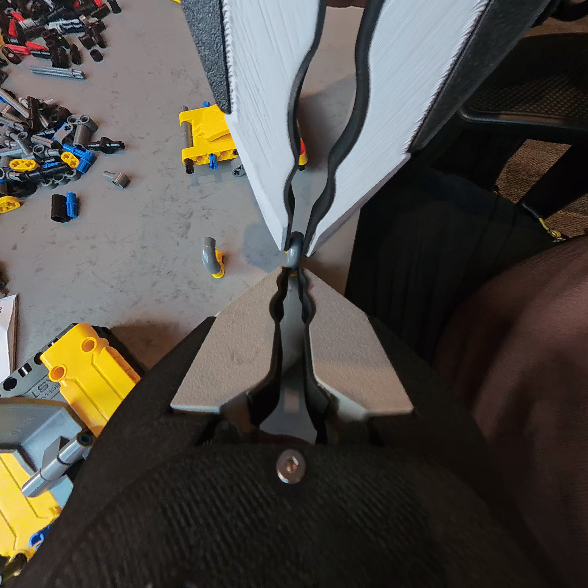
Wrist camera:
The range from the camera to the yellow-and-grey model at (73,382) is four inches.
In the real scene, point (524,454) and the yellow-and-grey model at (73,382) are separated by nine inches, point to point.
The distance of the grey bench at (133,229) from the yellow assembly at (206,140) is about three inches.
In this photo, of the grey bench at (133,229) and point (150,6), the one closer to the camera is the grey bench at (133,229).
Between the yellow assembly at (206,140) and point (419,323), the one that comes first in depth is the yellow assembly at (206,140).
From where the picture was taken, point (205,454) is about two inches away.
In camera coordinates, point (251,140) has a depth of three inches.
Along the camera's viewing axis, point (524,454) is five inches out.
